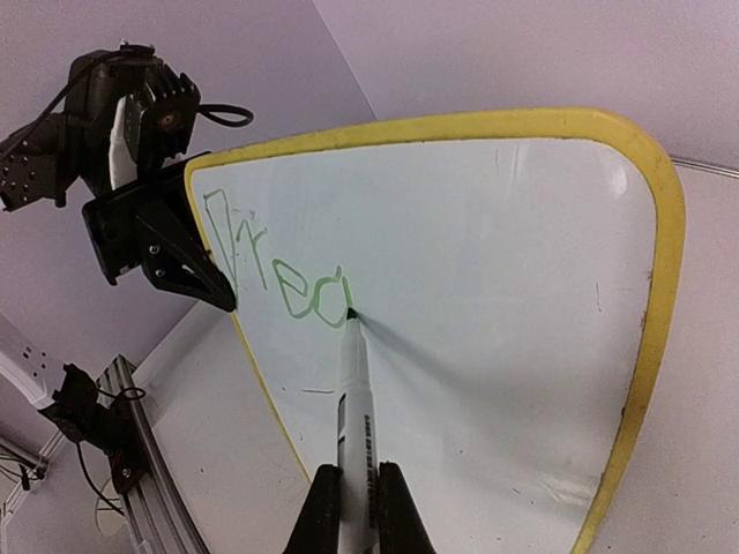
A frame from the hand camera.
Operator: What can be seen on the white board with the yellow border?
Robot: green handwriting
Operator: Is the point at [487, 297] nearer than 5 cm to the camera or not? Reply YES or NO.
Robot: NO
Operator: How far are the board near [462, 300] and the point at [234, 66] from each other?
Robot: 73.4 cm
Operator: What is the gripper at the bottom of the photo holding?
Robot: a white marker
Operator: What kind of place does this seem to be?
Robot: It looks like a robot workspace with pale walls and metal rails.
